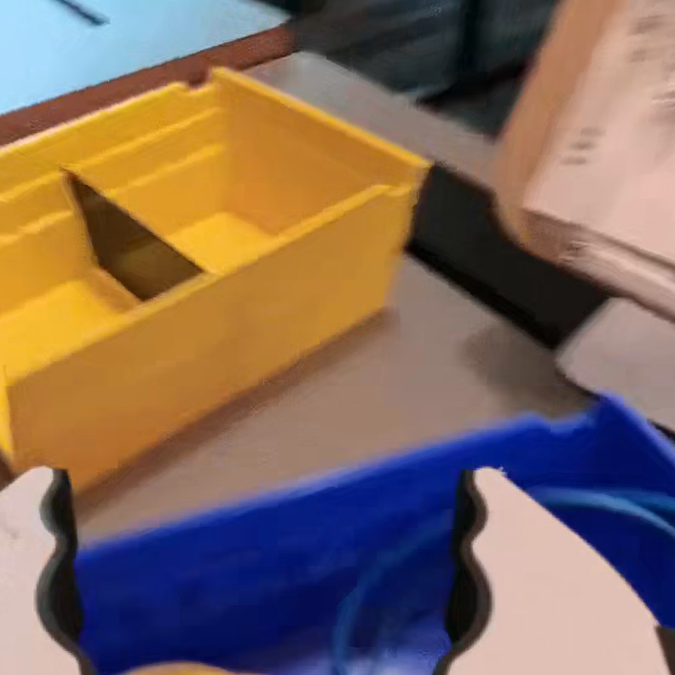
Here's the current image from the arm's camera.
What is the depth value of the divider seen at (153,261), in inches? 18.7 in or so.
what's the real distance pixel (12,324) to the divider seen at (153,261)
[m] Approximately 0.125 m.
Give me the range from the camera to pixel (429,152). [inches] About 27.8 in from the camera.
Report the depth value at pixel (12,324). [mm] Around 500 mm.
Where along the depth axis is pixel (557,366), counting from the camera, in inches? It's 18.7 in away.
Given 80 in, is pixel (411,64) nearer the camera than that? No.
